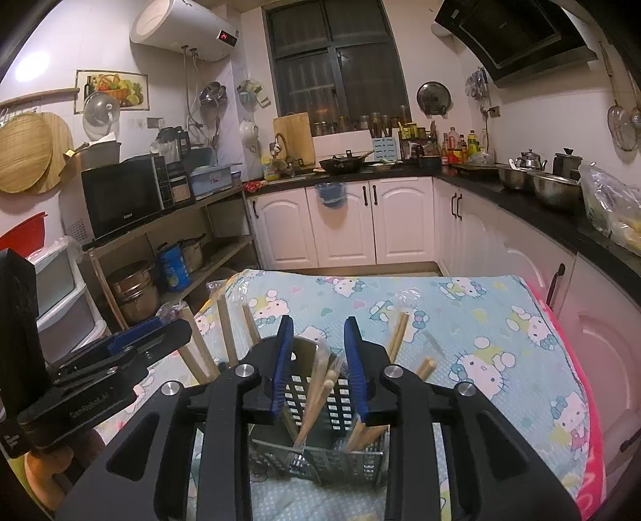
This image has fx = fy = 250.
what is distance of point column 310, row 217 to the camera 1.61 meters
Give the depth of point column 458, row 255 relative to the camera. 1.07 meters
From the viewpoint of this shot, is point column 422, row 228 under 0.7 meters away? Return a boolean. false
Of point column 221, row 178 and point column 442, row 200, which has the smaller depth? point column 442, row 200
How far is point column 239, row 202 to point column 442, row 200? 1.31 meters
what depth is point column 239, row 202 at 1.63 meters
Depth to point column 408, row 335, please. 0.39 meters
